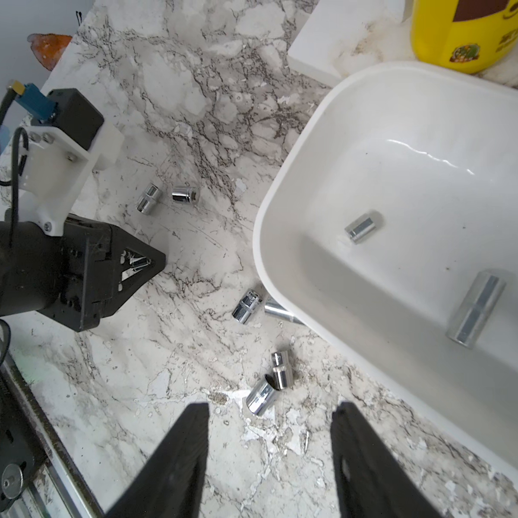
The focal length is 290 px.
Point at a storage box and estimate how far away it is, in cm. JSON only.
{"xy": [260, 232], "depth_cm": 19.3}
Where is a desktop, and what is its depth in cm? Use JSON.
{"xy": [195, 90], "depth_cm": 31.7}
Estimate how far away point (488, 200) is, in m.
0.207
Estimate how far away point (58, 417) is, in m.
0.308
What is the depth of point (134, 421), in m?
0.277
